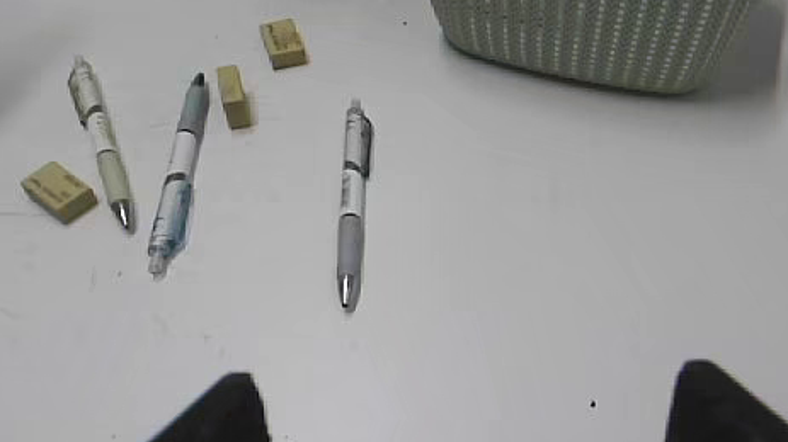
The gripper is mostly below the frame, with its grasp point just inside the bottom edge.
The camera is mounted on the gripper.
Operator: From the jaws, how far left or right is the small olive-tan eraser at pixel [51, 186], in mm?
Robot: 211 mm left.
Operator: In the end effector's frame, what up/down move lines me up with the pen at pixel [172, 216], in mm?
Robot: 89 mm down.
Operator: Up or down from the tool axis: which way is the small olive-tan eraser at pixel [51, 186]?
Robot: Down.
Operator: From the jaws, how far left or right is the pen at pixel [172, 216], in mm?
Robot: 149 mm left.
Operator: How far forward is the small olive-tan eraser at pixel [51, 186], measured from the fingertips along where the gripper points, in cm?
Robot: 31 cm.
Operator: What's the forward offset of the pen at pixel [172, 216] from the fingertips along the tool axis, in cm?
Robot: 31 cm.
